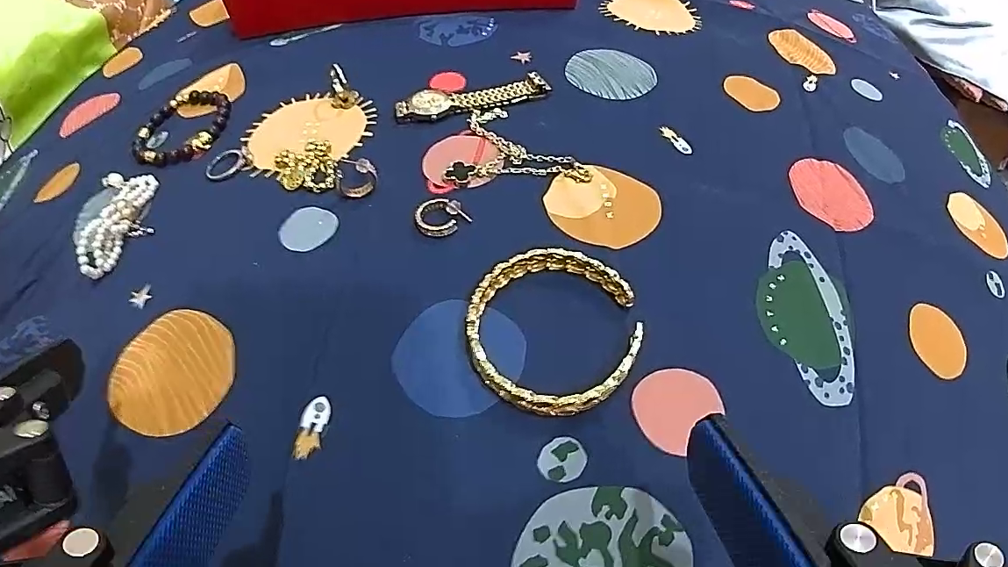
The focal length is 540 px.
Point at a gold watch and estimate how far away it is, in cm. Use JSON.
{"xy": [467, 96], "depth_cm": 26.6}
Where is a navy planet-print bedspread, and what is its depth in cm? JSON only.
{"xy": [773, 175], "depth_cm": 22.2}
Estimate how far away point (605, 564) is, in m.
0.131
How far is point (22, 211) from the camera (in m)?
0.241
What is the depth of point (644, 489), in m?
0.143
